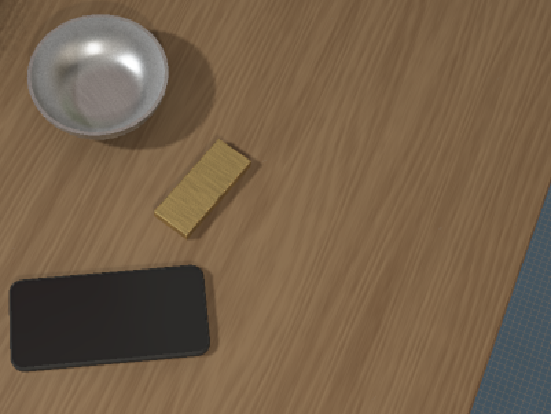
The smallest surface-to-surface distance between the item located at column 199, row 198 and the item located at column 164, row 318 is 2.4 centimetres.
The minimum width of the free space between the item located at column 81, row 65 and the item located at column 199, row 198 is 5.2 centimetres.
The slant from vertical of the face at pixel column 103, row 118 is 89°.
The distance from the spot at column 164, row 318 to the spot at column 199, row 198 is 10.4 centimetres.
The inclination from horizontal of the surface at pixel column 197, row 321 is 0°.
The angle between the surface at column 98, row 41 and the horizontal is 49°.
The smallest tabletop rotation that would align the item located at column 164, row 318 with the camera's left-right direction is 7°.
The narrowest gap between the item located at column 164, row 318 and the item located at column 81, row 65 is 10.9 centimetres.
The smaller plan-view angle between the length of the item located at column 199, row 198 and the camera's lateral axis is 53°.
